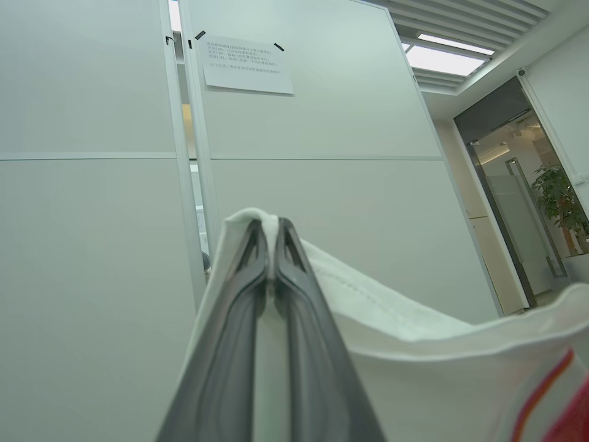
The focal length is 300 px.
Operator: What's the distance from my viewpoint to the spot at pixel (153, 341)?
Robot: Around 625 mm.
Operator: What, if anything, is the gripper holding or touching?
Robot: The gripper is holding a piece of white fabric.
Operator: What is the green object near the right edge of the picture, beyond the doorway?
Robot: A leafy plant
Operator: If I drew a straight line from the spot at pixel (471, 261) to the wall panel at (20, 245), how long would it be?
Robot: Around 1417 mm.
Operator: With the wall panel at (20, 245) as zero, what's the depth of the paper notice at (246, 65)?
Robot: Around 451 mm.
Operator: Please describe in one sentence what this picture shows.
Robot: The picture shows a grey two-fingered gripper holding up white fabric in an indoor space, with pale partition panels behind it and a doorway to the right.
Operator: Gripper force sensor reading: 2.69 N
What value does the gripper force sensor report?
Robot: The gripper force sensor reports 2.69 N.
